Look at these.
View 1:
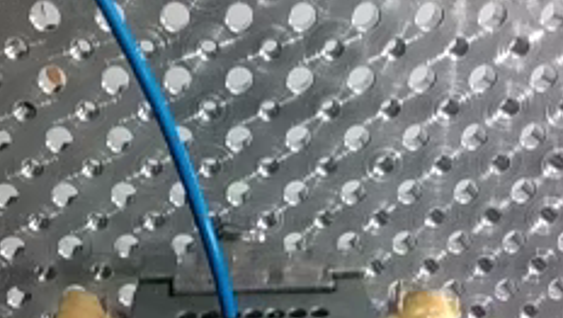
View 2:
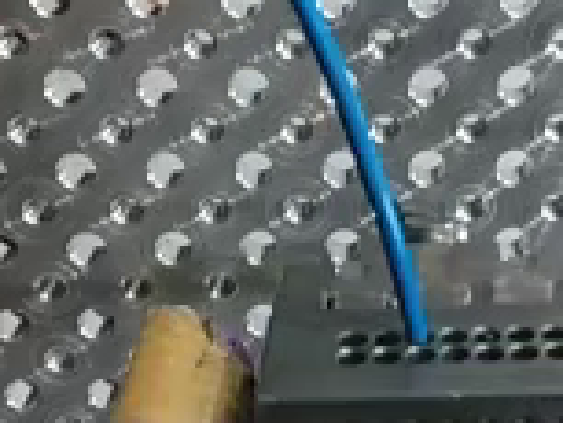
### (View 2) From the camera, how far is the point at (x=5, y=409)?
285mm.

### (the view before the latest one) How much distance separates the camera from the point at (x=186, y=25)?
229mm.

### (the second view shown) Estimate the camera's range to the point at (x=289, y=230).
259mm.

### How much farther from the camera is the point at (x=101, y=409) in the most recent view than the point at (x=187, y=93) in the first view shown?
46mm.

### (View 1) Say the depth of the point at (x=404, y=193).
256mm.

